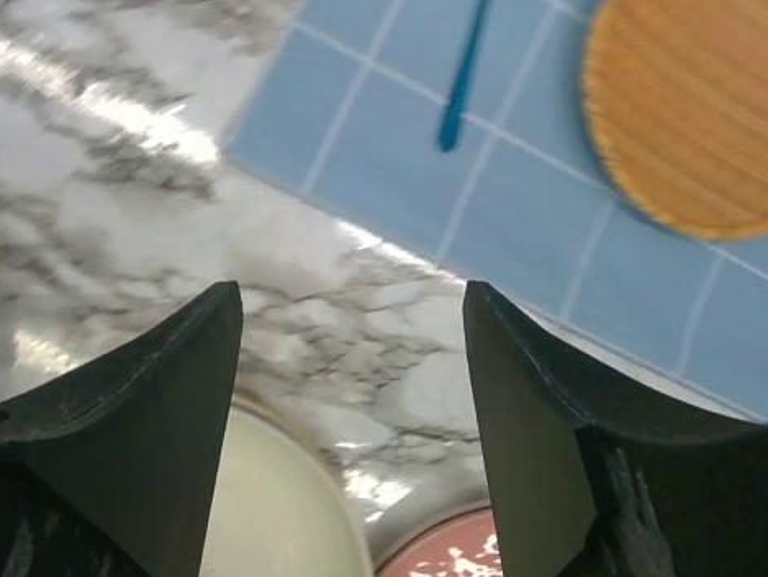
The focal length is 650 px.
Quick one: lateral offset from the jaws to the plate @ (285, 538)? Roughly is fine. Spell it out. Four centimetres left
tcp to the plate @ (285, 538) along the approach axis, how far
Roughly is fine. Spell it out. One centimetre
